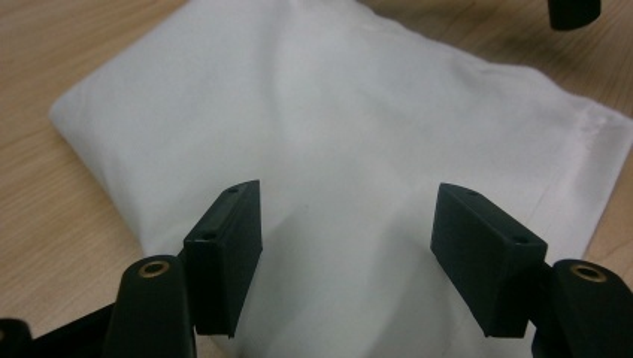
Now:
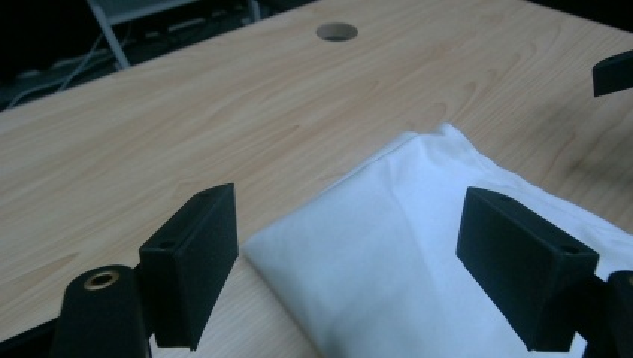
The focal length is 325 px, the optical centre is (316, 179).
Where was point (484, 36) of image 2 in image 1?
out of view
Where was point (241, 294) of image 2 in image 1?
[47, 176]
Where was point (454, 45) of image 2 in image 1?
out of view
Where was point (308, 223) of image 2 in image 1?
[117, 70]
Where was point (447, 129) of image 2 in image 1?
out of view
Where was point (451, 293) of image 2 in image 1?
[299, 139]
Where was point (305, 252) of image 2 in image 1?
[109, 103]
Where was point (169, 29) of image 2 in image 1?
out of view
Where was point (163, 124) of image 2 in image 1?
out of view
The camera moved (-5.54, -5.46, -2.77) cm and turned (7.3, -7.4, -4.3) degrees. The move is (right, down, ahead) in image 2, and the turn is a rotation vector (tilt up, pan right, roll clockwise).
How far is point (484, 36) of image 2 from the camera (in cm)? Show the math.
In image 1: out of view, so can't triangulate
Depth by eye ≈ 36.8 cm
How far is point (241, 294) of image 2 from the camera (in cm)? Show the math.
In image 1: (47, 176)
Lens distortion: small
Without the rotation = (47, 176) rotated by (-7.3, 7.4, 4.3) degrees = (110, 199)
Shift in x = 110 - 241 = -131 px
Pixels from centre = 110 - 316 = -206 px
Depth = (focal length * move right - pixels from centre * move ahead) / shift = (325 * (-5.54) - (-206) * (-2.77)) / (-131) = (-1800.5 - 570.62) / (-131) = -2371.12 / (-131) = 18.1 cm
